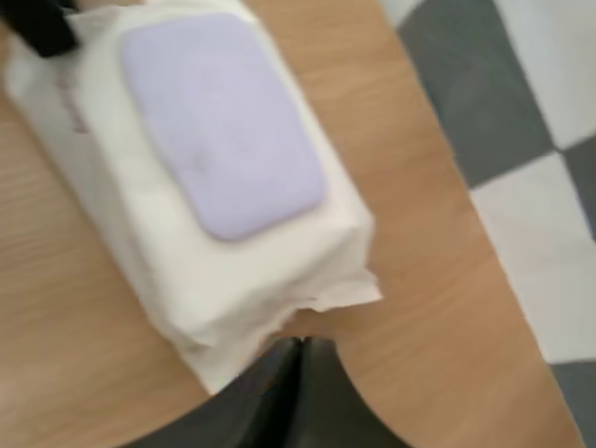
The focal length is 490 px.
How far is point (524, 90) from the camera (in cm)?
34.5
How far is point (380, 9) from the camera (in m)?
0.394
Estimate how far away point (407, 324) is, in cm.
33.2
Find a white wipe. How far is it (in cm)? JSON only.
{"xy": [215, 297], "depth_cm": 21.3}
